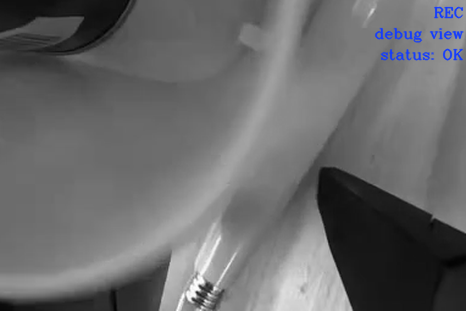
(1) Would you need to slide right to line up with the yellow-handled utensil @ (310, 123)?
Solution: Yep
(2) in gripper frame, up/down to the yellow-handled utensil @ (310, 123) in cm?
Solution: 2.0 centimeters up
